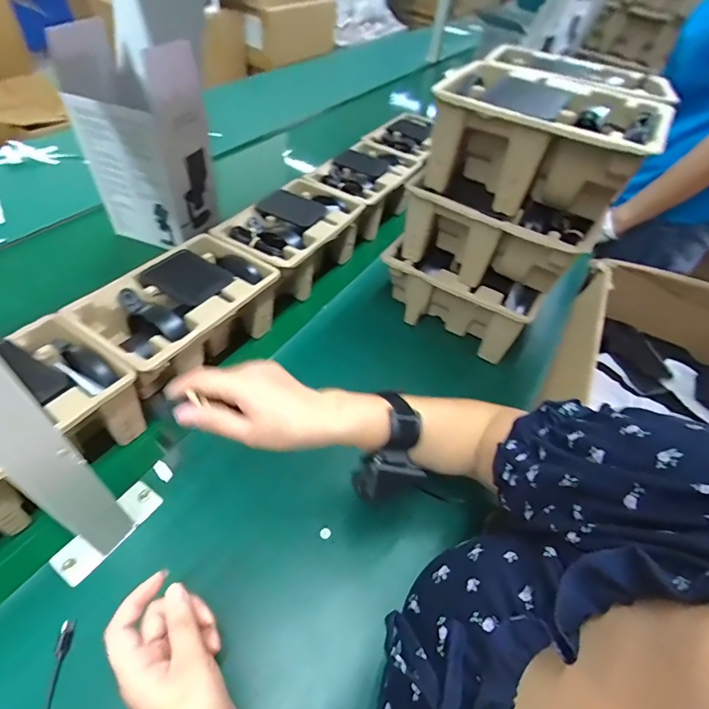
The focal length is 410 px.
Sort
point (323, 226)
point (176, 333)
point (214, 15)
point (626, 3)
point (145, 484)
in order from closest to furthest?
point (145, 484), point (176, 333), point (323, 226), point (626, 3), point (214, 15)

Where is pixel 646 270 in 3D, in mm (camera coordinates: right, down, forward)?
(521, -149, 734)

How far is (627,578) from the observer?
0.19 metres

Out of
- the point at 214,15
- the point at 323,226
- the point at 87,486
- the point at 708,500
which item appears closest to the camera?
the point at 708,500

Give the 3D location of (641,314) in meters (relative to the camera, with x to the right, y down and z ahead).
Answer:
(0.555, -0.077, 0.795)

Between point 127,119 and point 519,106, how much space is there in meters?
0.54

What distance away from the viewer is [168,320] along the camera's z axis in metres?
0.49

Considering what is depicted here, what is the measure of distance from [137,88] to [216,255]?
13.15 inches

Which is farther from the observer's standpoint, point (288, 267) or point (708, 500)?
point (288, 267)

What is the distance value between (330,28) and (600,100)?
2.02 metres

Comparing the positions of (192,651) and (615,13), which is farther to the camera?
(615,13)

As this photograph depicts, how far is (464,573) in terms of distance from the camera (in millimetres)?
273

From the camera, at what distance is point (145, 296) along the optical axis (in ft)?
1.69

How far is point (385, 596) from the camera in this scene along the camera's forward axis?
410mm

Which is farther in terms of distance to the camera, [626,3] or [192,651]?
[626,3]

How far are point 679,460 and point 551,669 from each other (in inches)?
4.95

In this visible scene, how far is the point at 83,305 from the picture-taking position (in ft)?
1.57

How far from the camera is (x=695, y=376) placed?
29.26 inches

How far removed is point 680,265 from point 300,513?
0.97 metres

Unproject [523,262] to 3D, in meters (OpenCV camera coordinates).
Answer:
(0.213, -0.116, 0.518)

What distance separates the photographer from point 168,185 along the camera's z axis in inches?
25.38

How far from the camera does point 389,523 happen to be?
43.4cm

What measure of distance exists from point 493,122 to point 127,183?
55.6 cm
